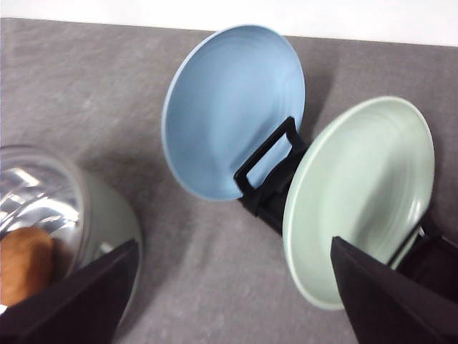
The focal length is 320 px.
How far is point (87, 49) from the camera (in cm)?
66.6
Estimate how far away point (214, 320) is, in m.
0.379
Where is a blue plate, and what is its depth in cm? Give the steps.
Pixel: (239, 84)
Edge pixels: (173, 173), (286, 40)
Size in the image = √((286 - 173)² + (173 - 40)²) = 175 px
Real size ≈ 19.7 cm
Distance = focal length × real size / size in the image = 320 × 19.7 / 175 = 36.0 cm
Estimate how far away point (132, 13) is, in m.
0.662
